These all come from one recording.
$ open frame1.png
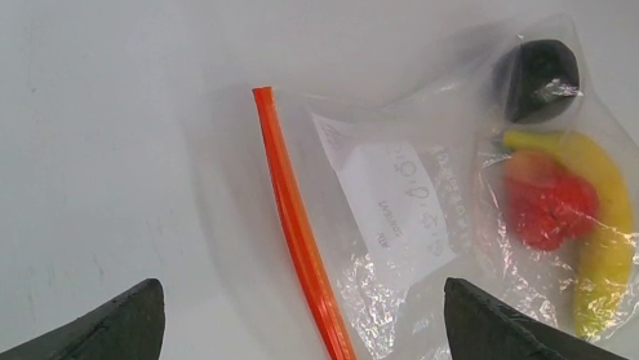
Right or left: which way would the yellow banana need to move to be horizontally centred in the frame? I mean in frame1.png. Left.
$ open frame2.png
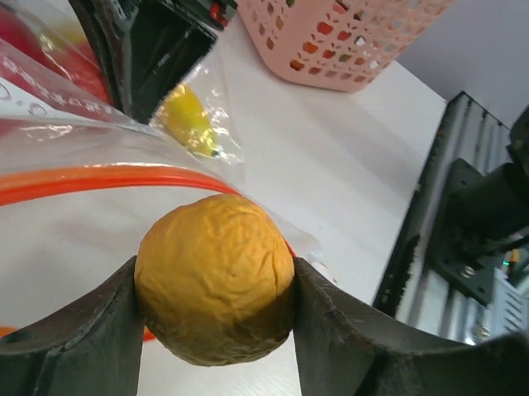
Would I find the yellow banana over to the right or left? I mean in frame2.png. Left.
